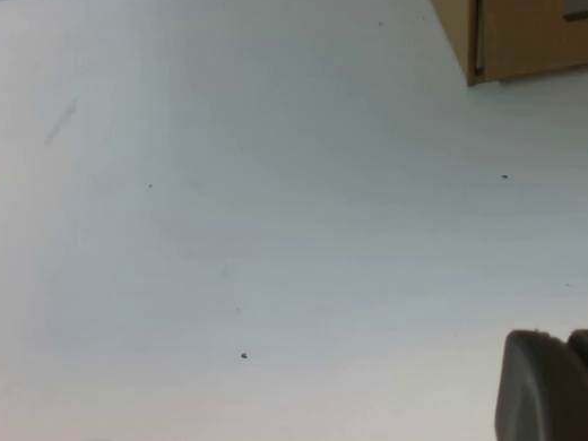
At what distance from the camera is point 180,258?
334 mm

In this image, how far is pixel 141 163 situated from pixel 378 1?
195 mm

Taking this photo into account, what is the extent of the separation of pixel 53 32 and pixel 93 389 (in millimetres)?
326

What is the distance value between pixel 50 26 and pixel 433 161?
0.33 metres

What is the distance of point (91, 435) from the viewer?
0.910ft

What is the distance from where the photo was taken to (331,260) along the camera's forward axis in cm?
31.6

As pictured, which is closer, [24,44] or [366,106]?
[366,106]

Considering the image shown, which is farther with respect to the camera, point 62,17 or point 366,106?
point 62,17

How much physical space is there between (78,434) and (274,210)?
13.9cm

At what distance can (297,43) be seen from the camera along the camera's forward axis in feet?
1.47

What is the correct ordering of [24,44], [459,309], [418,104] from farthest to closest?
[24,44], [418,104], [459,309]

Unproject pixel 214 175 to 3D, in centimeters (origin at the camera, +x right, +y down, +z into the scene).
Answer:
(-4.4, -2.5, 37.5)

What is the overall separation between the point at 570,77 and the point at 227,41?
218mm

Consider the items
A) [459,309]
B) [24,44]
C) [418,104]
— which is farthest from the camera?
[24,44]

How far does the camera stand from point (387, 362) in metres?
0.27

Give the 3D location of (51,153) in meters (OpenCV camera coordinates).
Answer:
(-0.147, -0.041, 0.417)

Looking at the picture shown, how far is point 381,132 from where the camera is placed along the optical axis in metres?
0.38

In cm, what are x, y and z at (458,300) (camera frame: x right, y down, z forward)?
(6.9, 3.4, 28.9)

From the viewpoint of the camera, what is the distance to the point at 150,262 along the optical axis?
1.102ft

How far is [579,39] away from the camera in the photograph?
1.146ft

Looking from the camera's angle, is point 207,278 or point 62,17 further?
point 62,17

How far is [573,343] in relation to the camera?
11.1 cm

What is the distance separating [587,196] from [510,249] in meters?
0.05
